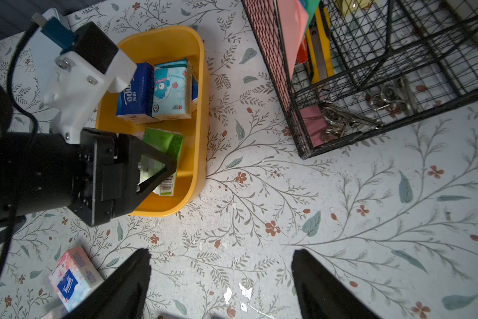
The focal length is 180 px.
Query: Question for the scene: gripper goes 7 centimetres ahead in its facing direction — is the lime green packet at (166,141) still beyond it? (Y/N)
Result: Y
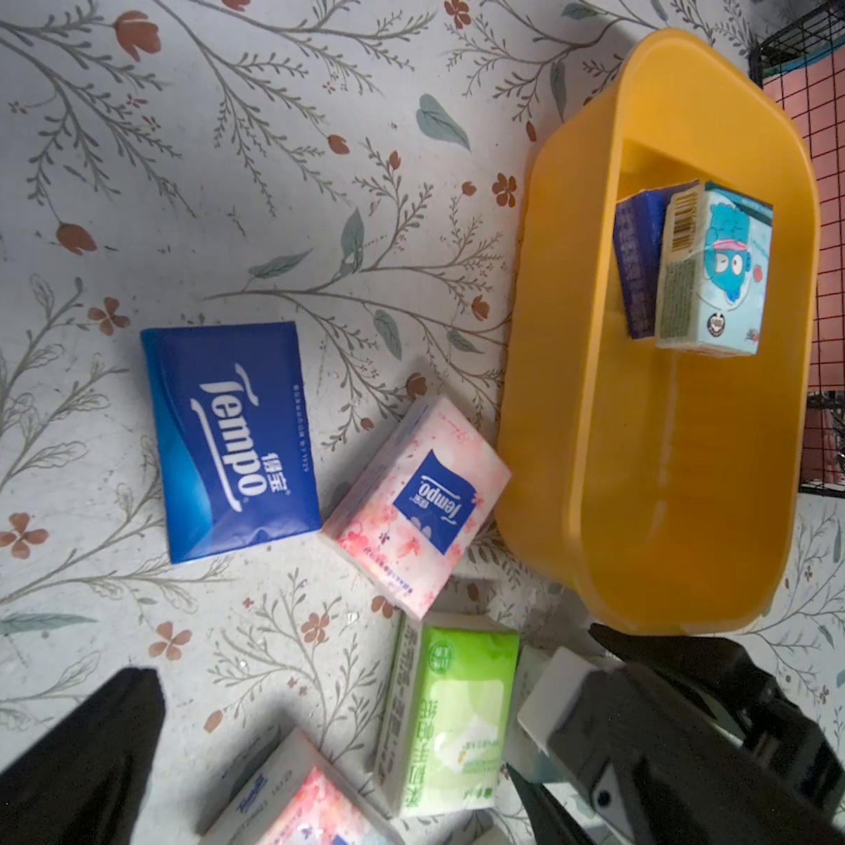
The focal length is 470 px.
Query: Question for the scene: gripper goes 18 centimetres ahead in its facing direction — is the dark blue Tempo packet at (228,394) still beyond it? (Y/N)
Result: N
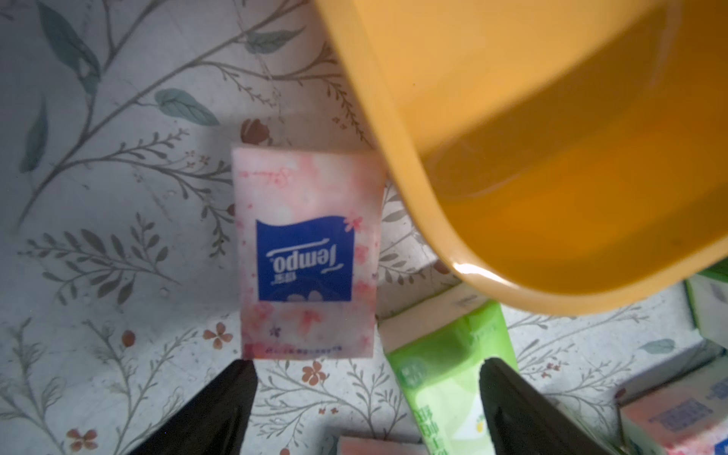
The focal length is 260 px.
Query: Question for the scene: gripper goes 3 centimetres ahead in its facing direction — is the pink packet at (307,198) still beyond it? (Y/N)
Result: N
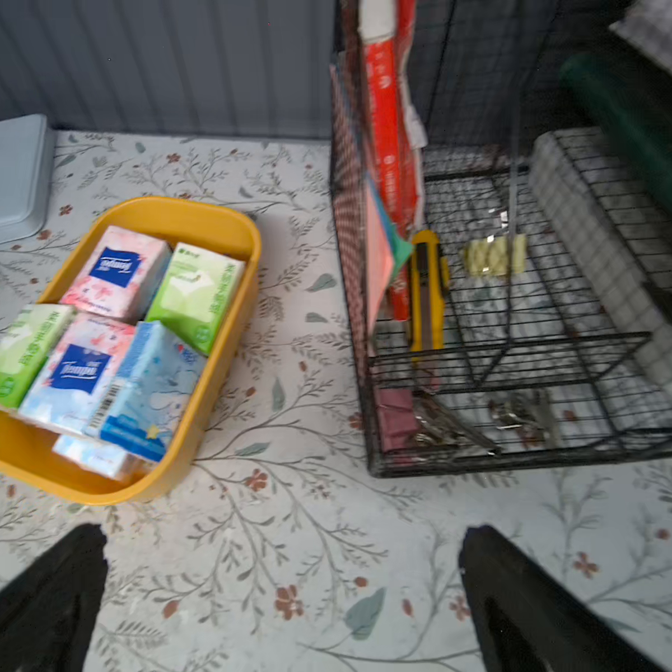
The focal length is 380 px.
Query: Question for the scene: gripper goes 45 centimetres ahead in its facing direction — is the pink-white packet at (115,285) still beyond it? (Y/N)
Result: N
